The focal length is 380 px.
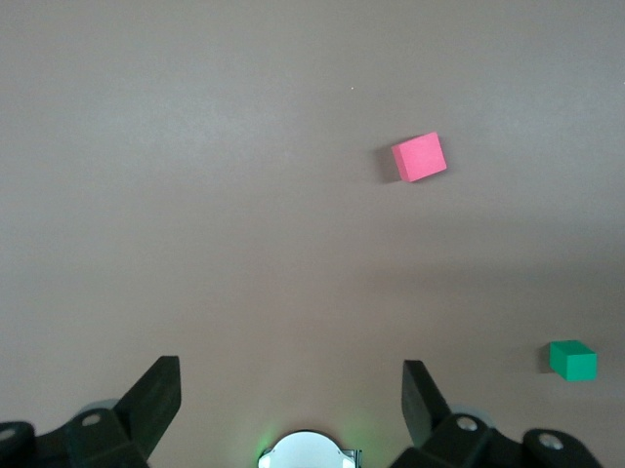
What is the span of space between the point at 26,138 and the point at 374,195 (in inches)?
23.58

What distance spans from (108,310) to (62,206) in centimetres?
20.3

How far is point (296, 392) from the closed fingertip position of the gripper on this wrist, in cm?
60.3

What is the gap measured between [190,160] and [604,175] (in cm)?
69.4

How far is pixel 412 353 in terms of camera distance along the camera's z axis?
69.8 cm

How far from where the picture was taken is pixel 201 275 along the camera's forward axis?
2.225ft

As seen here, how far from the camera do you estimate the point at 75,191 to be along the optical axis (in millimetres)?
654

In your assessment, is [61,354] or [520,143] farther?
[61,354]

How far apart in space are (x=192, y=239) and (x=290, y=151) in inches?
9.07

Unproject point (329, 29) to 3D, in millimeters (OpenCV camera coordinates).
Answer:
(22, -330, 594)

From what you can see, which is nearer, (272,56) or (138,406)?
(138,406)

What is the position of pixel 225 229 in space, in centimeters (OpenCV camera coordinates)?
(-15.8, -1.5, 66.1)

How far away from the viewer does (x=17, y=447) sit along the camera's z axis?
9.5 cm

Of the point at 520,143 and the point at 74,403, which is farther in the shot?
the point at 74,403

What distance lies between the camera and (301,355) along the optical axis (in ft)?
2.311

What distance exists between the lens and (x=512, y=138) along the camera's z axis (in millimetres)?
620

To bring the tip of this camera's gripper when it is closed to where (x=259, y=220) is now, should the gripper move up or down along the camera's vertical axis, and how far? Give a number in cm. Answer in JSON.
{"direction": "up", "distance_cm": 9.2}

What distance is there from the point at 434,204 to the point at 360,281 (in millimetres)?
184

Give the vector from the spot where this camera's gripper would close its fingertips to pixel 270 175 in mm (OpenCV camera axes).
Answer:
(-65, -168, 477)

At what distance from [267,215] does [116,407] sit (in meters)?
0.548

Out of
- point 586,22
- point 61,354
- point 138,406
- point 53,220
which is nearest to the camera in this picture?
point 138,406

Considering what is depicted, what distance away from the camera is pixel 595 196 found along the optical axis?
635mm

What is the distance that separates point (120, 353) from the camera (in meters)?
0.713

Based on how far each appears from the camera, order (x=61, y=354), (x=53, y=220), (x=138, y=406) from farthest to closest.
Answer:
1. (x=61, y=354)
2. (x=53, y=220)
3. (x=138, y=406)

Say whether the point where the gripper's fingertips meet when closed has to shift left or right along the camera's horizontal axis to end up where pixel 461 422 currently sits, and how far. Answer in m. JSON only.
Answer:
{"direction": "right", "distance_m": 0.051}

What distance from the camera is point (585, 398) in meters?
0.708

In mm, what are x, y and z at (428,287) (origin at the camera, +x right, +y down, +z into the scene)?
(200, 87, 673)
